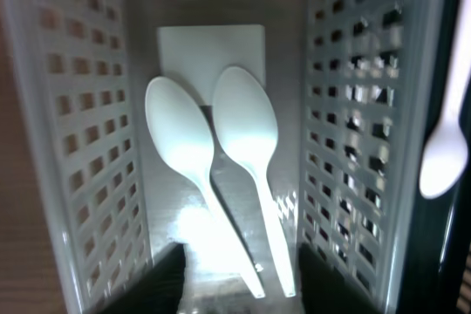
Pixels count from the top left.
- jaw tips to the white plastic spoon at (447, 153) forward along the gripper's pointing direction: 4.1in.
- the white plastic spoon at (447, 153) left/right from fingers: Right by 5.7in.
